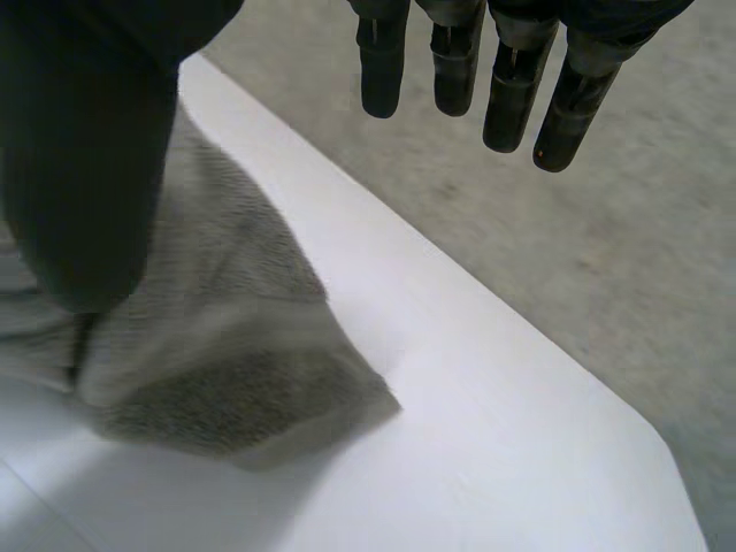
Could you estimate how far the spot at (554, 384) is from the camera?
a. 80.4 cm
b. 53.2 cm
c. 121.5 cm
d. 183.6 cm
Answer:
b
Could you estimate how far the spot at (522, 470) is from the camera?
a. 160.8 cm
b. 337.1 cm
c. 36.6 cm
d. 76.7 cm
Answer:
c
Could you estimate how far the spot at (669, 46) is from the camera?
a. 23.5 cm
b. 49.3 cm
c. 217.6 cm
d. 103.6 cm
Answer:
b
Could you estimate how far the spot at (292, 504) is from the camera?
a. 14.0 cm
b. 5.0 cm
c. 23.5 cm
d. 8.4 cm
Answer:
c
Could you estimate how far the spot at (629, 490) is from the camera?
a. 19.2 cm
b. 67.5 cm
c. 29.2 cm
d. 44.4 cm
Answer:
d
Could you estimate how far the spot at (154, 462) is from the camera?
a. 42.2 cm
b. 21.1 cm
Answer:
b
